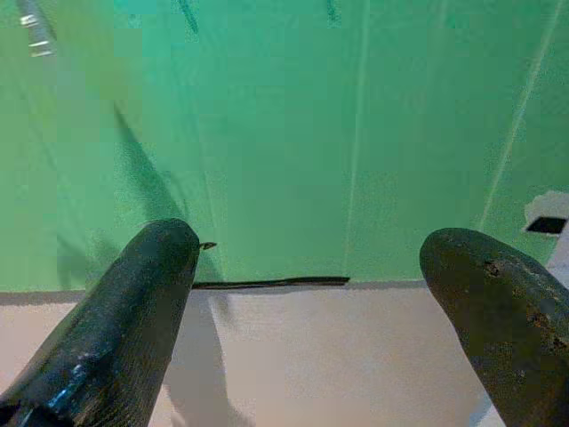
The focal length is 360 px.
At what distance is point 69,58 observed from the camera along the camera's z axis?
243 mm

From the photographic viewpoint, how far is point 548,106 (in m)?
0.255

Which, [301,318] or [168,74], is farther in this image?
[301,318]

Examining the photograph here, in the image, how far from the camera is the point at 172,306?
0.078m

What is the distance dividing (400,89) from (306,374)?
353mm

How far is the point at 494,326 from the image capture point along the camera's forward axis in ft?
0.243

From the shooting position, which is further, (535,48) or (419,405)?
(419,405)

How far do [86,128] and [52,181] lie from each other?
0.062 metres

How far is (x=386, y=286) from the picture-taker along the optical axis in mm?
355

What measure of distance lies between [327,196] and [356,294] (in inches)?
4.82

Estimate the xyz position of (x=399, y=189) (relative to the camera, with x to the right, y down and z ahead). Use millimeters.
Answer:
(94, -17, 294)

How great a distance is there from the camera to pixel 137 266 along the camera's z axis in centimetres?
7.1

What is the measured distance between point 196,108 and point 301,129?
0.079 meters

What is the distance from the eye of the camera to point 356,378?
0.448 meters

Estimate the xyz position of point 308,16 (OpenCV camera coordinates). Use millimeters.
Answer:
(15, -123, 228)

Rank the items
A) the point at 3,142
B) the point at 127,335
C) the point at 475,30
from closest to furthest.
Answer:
the point at 127,335
the point at 475,30
the point at 3,142

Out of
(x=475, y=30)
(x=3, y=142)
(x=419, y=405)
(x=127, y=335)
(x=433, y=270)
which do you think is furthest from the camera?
(x=419, y=405)

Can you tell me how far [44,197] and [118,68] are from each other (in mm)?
137

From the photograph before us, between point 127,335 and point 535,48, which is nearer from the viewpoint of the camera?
point 127,335

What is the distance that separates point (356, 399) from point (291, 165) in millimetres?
355

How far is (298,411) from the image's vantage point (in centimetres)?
49.4

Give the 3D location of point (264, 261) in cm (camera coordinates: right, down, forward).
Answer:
(-1.9, 4.9, 34.0)

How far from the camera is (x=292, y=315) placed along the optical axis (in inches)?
15.14
